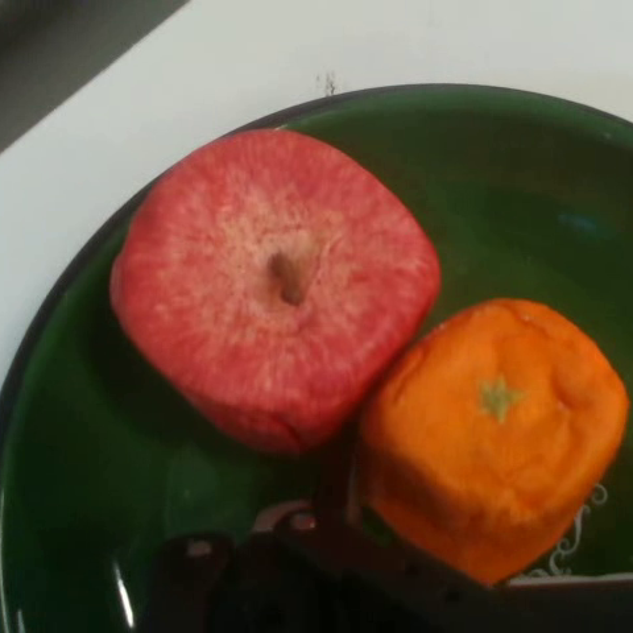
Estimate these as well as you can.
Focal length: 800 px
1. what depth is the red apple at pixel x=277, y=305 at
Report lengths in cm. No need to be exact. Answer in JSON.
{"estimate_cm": 17}
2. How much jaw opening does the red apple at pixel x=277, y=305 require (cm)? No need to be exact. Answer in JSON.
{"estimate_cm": 6}
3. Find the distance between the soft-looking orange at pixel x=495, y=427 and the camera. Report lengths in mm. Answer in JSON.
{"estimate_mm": 168}
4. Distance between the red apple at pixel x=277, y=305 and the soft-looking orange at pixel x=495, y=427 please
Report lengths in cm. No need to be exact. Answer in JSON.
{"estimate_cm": 5}
